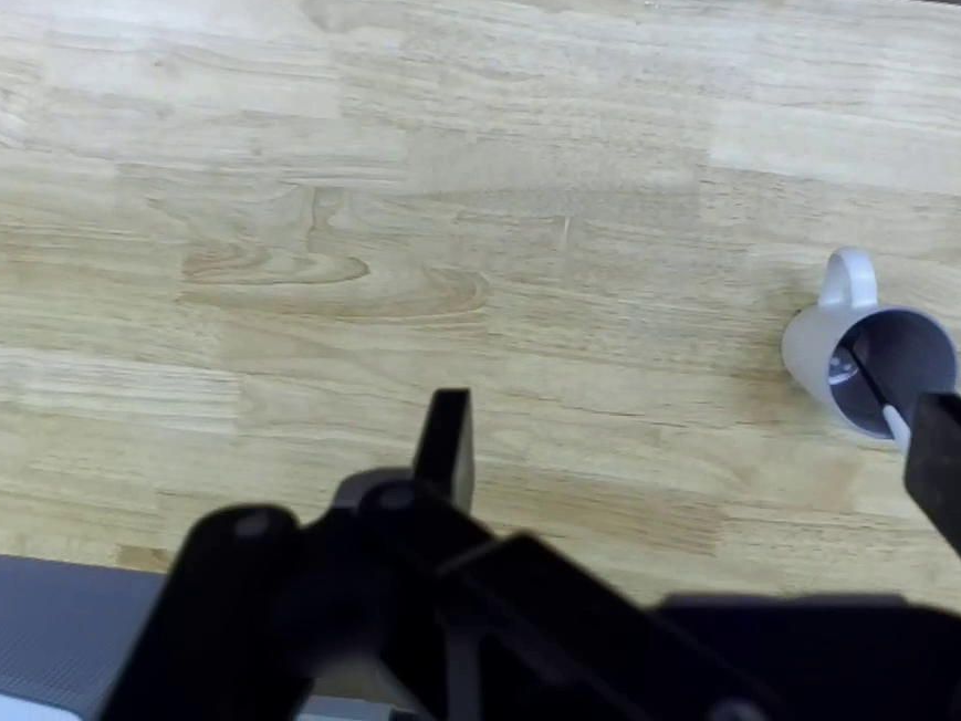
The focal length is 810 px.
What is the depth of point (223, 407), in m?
0.644
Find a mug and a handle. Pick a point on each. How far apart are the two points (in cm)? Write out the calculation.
Mug: pixel (895, 337), depth: about 57.2 cm
Handle: pixel (850, 282), depth: about 51.8 cm
Gap across the image: about 6.3 cm
Depth gap = 57.2 - 51.8 = 5.4 cm
Total distance = sqrt(gap across the image^2 + depth gap^2) = sqrt(6.3^2 + 5.4^2) = 8.3 cm
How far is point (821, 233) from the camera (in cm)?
62.1
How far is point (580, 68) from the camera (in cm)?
61.0
